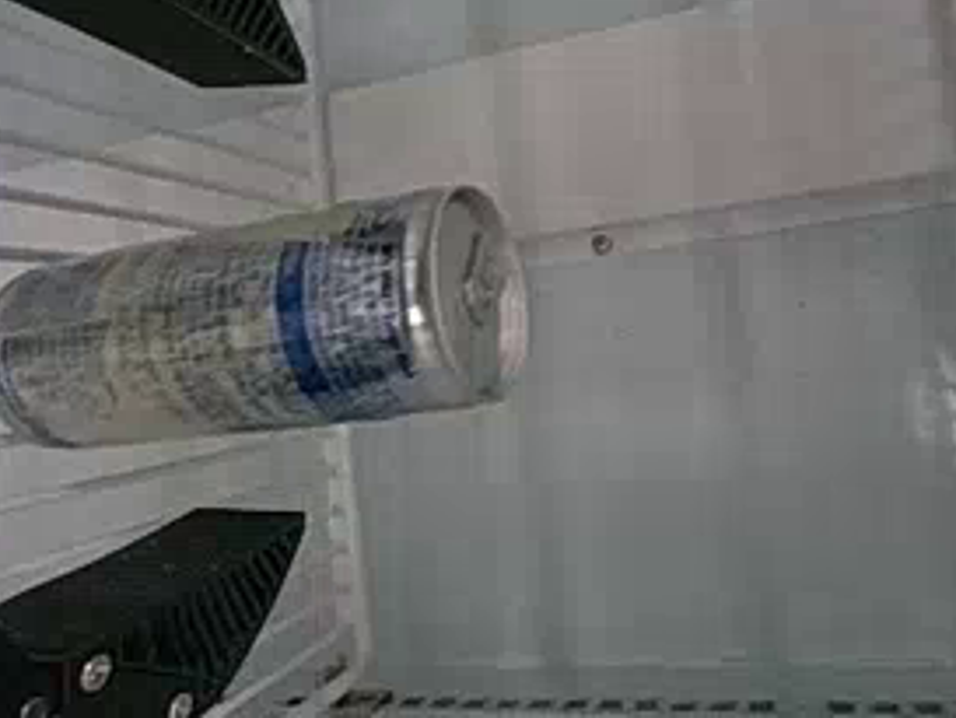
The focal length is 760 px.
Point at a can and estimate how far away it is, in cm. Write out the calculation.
Position in the image: (201, 313)
Edge pixels: (235, 224), (264, 429)
Size in the image = sqrt((264 - 235)^2 + (429 - 224)^2) = 207 px
Physical size ≈ 5.0 cm
Depth = focal length * physical size / size in the image = 760 * 5.0 / 207 = 18.4 cm
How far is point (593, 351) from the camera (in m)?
0.336
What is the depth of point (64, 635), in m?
0.112
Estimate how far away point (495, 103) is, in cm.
33.6
